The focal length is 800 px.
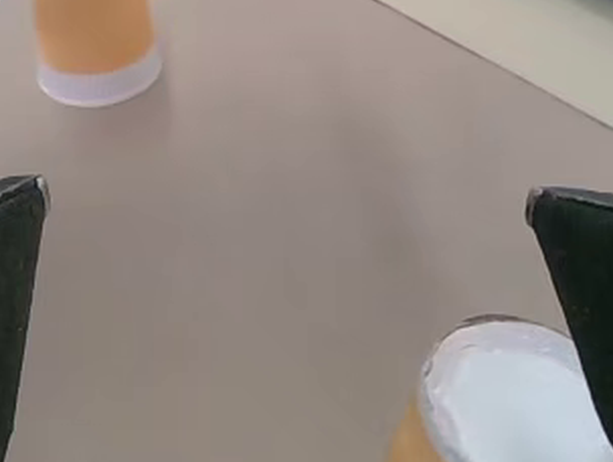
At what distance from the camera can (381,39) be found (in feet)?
1.584

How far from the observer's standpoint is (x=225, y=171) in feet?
1.254

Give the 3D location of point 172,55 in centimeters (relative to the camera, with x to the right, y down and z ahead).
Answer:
(-7.9, -10.3, 45.8)

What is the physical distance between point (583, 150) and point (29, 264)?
0.360 meters

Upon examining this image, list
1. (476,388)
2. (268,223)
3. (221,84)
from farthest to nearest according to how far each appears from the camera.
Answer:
(221,84) > (268,223) > (476,388)

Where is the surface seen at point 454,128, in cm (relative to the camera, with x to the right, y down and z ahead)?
(7.5, -5.3, 41.7)

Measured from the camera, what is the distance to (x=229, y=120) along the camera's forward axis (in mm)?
414

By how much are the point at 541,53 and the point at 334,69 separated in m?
0.124

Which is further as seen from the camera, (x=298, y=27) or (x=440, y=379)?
(x=298, y=27)

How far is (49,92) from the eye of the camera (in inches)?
16.66

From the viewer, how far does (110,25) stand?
1.309ft

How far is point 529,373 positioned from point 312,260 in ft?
0.496

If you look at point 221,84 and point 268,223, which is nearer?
point 268,223

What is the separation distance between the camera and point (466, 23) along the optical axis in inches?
19.69

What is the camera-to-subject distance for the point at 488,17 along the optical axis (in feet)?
1.656

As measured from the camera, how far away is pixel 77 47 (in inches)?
15.79

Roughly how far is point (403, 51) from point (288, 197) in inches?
6.00

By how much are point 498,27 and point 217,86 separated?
0.184 meters

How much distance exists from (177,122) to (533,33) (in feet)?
0.758

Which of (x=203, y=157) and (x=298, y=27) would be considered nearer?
(x=203, y=157)

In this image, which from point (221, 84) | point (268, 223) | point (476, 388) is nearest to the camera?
point (476, 388)

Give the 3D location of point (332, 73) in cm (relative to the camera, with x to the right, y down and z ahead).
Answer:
(1.4, -9.0, 45.1)

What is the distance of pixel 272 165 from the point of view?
1.273ft
